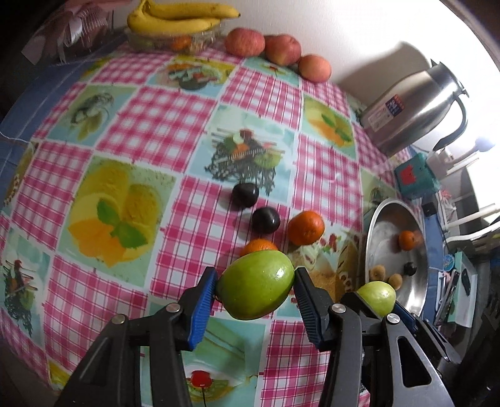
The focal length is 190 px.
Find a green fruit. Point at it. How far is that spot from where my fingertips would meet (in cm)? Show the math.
Where the fingertips would meet: at (253, 270), depth: about 13.1 cm
Green fruit: at (256, 283), depth: about 9.7 cm
Ahead = object depth - fingertip depth = 9.7 - 13.1 = -3.4 cm
Right of the fingertips: about 0.2 cm
Down from the fingertips: about -0.2 cm
Total distance = sqrt(ahead^2 + right^2 + down^2) = sqrt((-3.4)^2 + 0.2^2 + (-0.2)^2) = 3.4 cm
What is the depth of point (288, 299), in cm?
18.7
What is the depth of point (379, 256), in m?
0.25
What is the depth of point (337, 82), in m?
0.35
